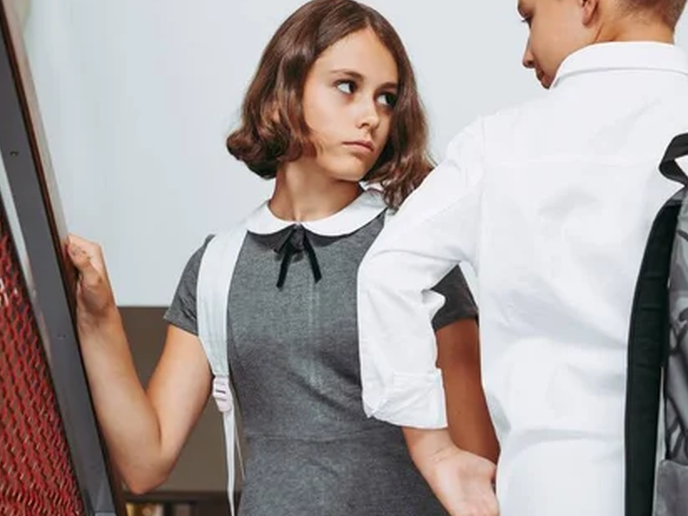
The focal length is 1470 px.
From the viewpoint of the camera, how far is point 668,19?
1.61 m

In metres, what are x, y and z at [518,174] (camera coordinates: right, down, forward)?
(0.18, -0.09, 1.55)

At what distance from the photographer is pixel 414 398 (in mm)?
1594

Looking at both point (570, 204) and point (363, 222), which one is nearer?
point (570, 204)

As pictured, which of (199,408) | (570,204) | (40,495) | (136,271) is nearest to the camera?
(570,204)

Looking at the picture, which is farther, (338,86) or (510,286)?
(338,86)

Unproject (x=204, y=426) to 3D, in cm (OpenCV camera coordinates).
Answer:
(-50, 61, 533)

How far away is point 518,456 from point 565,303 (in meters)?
0.18

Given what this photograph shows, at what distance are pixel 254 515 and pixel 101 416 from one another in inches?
10.0

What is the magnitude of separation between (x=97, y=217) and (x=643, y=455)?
1.83 metres

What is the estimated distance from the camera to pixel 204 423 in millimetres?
5294

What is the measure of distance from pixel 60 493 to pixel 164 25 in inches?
54.9

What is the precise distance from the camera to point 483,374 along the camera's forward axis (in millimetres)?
1592

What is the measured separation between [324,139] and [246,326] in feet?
0.93

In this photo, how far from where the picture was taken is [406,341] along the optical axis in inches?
62.5

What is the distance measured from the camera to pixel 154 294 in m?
3.04

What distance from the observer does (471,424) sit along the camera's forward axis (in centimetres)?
188

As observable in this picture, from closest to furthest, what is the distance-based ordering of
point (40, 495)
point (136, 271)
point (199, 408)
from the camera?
1. point (40, 495)
2. point (199, 408)
3. point (136, 271)

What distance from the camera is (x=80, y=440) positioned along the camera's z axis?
2026 mm

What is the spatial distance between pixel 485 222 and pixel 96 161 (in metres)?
1.62

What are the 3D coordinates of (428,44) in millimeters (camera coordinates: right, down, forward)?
(176, -446, 3083)

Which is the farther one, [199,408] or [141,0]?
[141,0]

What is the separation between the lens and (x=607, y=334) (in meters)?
1.49
